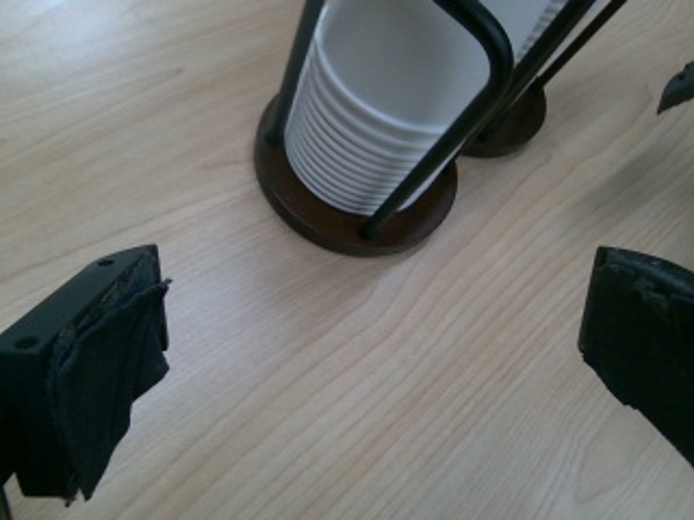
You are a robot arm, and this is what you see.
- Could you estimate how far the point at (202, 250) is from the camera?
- ~208 millimeters
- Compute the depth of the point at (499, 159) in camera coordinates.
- ~285 millimeters
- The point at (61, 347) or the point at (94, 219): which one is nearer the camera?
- The point at (61, 347)
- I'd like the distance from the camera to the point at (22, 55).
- ~222 millimeters
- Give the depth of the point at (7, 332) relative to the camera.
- ~61 millimeters
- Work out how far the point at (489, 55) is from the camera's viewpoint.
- ~122 millimeters
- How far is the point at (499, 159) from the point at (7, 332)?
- ~271 millimeters
